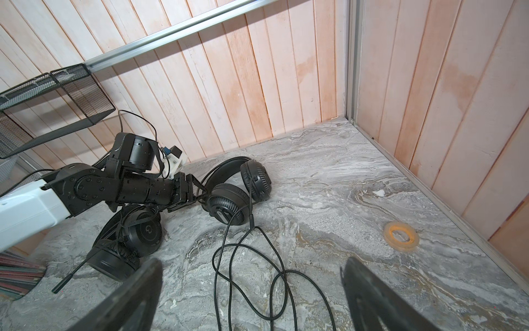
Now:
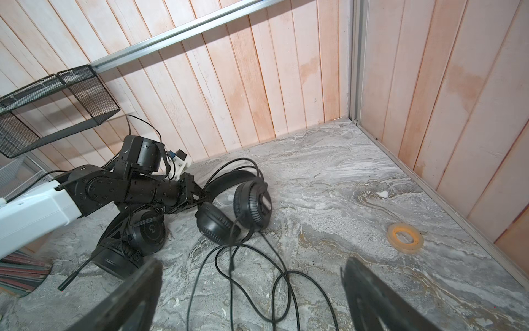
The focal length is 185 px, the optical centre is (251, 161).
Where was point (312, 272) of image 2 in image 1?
[310, 272]
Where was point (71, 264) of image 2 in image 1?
[66, 266]
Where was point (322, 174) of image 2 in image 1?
[319, 174]
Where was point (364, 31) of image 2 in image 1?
[360, 30]
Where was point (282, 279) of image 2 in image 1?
[279, 278]
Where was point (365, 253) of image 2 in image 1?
[362, 252]
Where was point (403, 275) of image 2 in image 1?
[399, 274]
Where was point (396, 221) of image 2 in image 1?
[392, 220]
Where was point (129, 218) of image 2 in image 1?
[125, 219]
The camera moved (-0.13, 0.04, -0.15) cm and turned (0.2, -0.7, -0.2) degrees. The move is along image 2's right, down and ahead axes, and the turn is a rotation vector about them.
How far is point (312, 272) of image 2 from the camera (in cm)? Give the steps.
Match in image 1: (310, 272)
Lens distortion: small, but non-square pixels can throw off triangulation
Estimated depth ≈ 32.5 cm
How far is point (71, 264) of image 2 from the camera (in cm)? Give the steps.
Match in image 1: (66, 266)
Lens distortion: small, but non-square pixels can throw off triangulation
Estimated depth ≈ 51.5 cm
